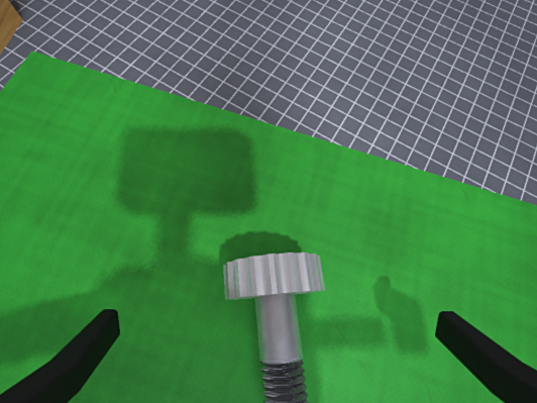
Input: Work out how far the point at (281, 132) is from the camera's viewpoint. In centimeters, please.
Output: approx. 15.4 cm
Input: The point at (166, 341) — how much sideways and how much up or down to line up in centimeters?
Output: 4.6 cm to the left and 2.1 cm down
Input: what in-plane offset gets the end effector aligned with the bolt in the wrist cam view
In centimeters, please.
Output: 0.1 cm to the right and 0.5 cm down
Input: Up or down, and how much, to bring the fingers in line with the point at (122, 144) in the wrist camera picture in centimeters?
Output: 6.1 cm up
